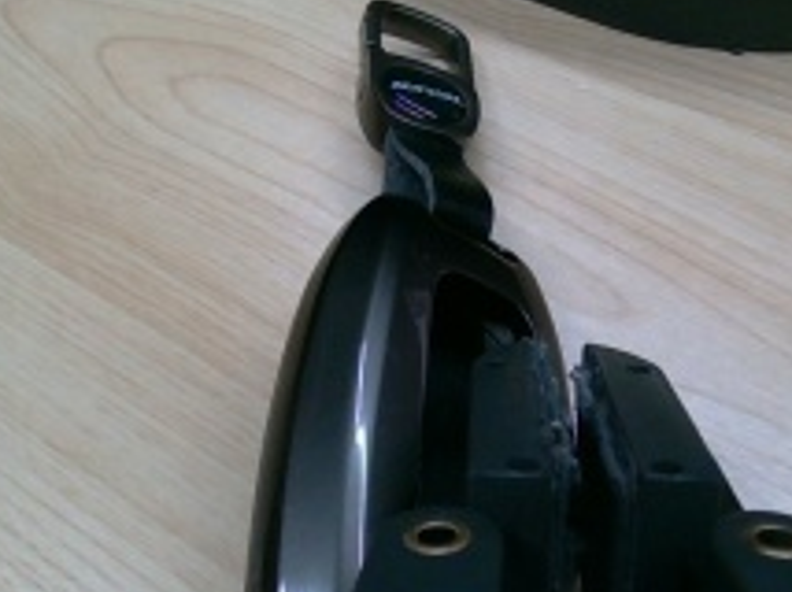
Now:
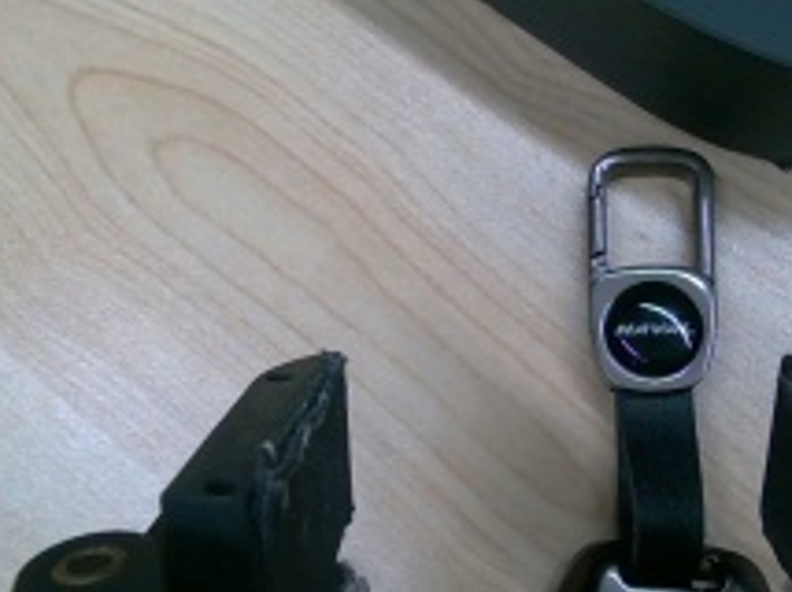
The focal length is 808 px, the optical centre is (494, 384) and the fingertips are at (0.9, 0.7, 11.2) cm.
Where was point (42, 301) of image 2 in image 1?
[50, 197]
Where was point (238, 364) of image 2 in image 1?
[245, 228]
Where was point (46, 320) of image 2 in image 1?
[51, 210]
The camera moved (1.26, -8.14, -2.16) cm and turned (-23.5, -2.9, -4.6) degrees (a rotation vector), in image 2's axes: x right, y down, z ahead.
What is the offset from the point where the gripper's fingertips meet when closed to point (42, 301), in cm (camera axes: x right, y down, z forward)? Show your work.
Match in image 1: (50, 197)
Lens distortion: small
Corrected for the turn = (50, 197) rotated by (23.5, 2.9, 4.6) degrees = (46, -246)
Shift in y = -246 - 301 = -547 px
Pixels from centre = -246 - 384 = -630 px
Depth = (focal length · move down - pixels from centre · move ahead) / shift = (808 · (-8.14) - (-630) · (-2.16)) / (-547) = (-6577.12 - 1360.8) / (-547) = -7937.92 / (-547) = 14.5 cm
Right of the camera = (x - centre x) · depth / focal length = (42 - 494) · 14.5 / 808 = -8.1 cm
Down from the camera = (y - centre y) · depth / focal length = (301 - 384) · 14.5 / 808 = -1.5 cm
Offset = (right, down, depth) - fingertips = (-8.1, -1.5, 14.5) - (0.9, 0.7, 11.2) = (-9.0, -2.2, 3.3) cm
Between the fingers? no
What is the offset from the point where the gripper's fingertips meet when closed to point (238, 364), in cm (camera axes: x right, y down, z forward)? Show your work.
Match in image 1: (245, 228)
Lens distortion: small
Corrected for the turn = (245, 228) rotated by (23.5, 2.9, 4.6) degrees = (277, -187)
Shift in y = -187 - 364 = -551 px
Pixels from centre = -187 - 384 = -571 px
Depth = (focal length · move down - pixels from centre · move ahead) / shift = (808 · (-8.14) - (-571) · (-2.16)) / (-551) = (-6577.12 - 1233.36) / (-551) = -7810.48 / (-551) = 14.2 cm
Right of the camera = (x - centre x) · depth / focal length = (238 - 494) · 14.2 / 808 = -4.5 cm
Down from the camera = (y - centre y) · depth / focal length = (364 - 384) · 14.2 / 808 = -0.4 cm
Offset = (right, down, depth) - fingertips = (-4.5, -0.4, 14.2) - (0.9, 0.7, 11.2) = (-5.4, -1.1, 3.0) cm
Between the fingers? no
